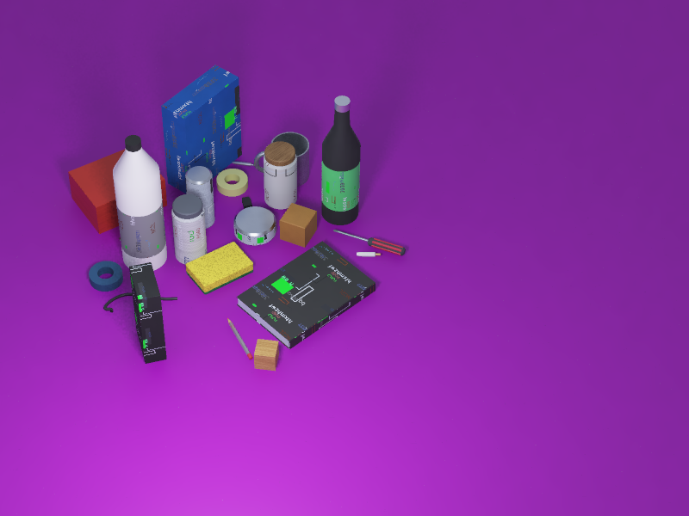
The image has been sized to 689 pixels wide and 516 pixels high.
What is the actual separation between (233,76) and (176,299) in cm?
48.0

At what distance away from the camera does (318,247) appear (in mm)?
3190

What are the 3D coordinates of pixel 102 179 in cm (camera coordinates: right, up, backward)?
(-48.9, 15.9, -323.8)

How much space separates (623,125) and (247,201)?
846 millimetres

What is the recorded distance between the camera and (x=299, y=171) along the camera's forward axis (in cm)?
331.3

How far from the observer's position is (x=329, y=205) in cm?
323.6

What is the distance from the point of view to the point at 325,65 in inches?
142.39

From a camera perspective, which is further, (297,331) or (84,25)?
(84,25)

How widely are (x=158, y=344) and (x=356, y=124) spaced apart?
0.773 metres

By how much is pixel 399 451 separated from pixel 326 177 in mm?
609

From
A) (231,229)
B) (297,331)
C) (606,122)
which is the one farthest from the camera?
(606,122)

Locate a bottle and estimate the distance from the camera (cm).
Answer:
(139,206), 303.7 cm

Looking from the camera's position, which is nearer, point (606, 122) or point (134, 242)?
point (134, 242)

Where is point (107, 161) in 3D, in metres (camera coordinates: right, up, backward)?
(-0.484, 0.198, -3.275)

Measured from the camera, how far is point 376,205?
3.307 meters

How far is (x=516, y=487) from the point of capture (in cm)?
282.4

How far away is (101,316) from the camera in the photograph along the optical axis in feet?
10.123

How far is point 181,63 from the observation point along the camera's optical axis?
361.4 cm
